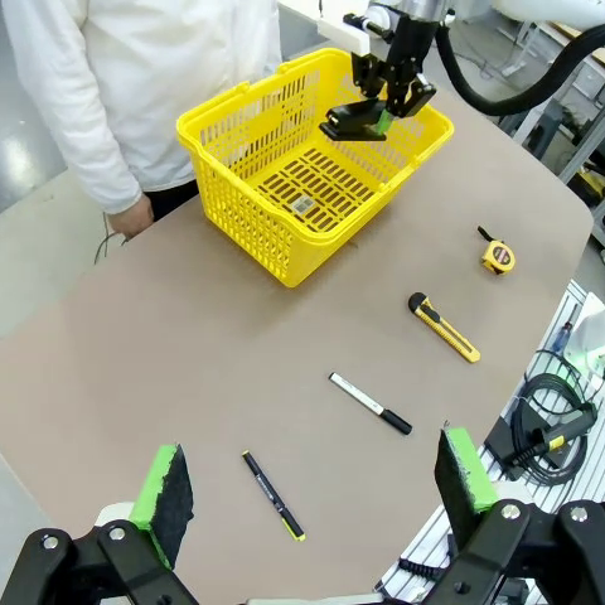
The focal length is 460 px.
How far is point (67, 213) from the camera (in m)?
1.66
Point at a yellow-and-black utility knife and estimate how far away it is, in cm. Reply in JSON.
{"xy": [444, 328], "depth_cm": 67.8}
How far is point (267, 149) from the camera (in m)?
0.72
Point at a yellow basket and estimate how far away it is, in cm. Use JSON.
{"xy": [253, 202], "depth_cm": 51.1}
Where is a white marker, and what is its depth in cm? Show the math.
Position in the image: (369, 402)
Endpoints: (330, 376), (410, 431)
Apparent span = sqrt((410 - 330)^2 + (431 - 376)^2) = 97 px
Physical span ≈ 13.7 cm
Distance from the camera = focal length * physical span / apparent span = 460 * 13.7 / 97 = 65.0 cm
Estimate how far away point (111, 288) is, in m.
0.63
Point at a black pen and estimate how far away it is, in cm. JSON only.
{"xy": [274, 498], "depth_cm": 53.7}
